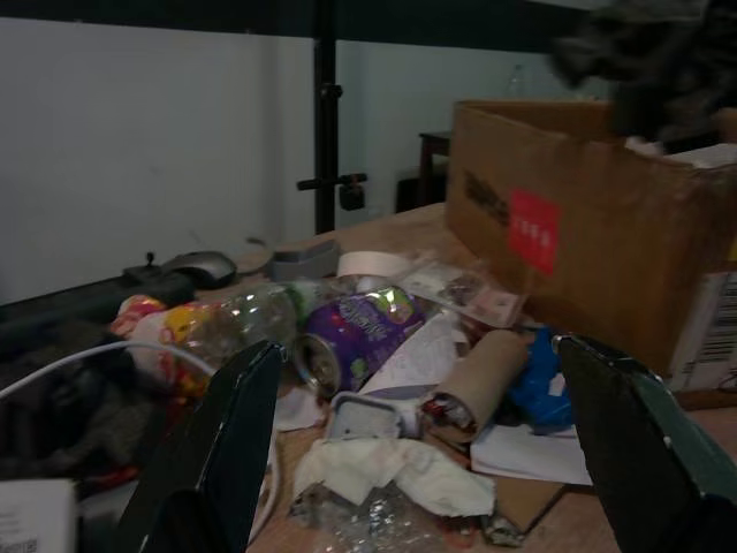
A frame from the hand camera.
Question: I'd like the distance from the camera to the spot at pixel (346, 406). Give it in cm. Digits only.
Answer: 31.2

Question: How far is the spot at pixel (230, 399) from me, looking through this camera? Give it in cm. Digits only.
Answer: 7.8

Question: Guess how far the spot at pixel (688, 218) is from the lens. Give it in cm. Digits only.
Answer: 29.1

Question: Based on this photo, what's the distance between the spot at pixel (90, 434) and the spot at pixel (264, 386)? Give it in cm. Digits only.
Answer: 22.4

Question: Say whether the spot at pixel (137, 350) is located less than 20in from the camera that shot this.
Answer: Yes.

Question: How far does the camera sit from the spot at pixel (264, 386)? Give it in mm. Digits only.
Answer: 92

